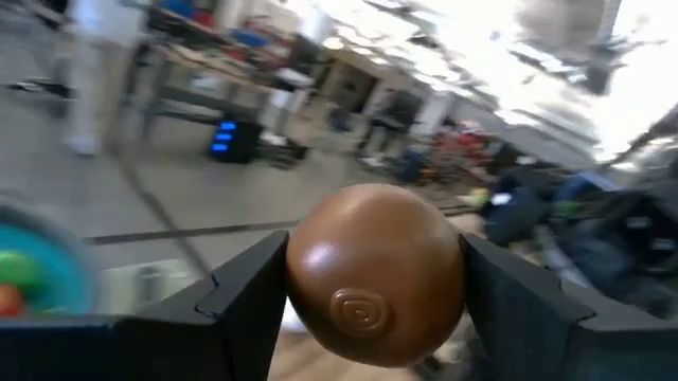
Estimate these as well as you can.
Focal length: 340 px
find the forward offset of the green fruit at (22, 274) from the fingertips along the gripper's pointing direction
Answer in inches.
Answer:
I'd say 4.1 in.
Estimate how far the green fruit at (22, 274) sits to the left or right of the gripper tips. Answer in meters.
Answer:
For the green fruit at (22, 274): 0.232 m to the left.
